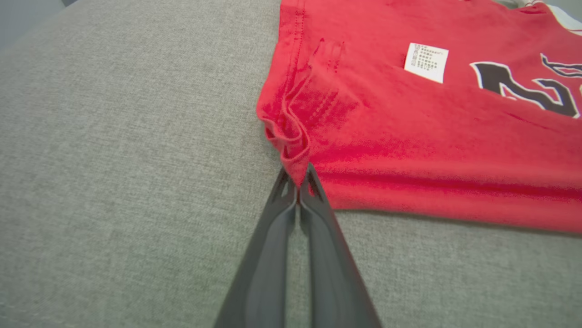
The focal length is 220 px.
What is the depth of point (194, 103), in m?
0.131
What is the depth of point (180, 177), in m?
0.110
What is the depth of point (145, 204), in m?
0.103
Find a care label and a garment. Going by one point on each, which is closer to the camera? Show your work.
Care label: at (425, 62), depth ≈ 15.2 cm
Garment: at (449, 149), depth ≈ 12.2 cm
Comparison: 12.2 < 15.2
Answer: garment
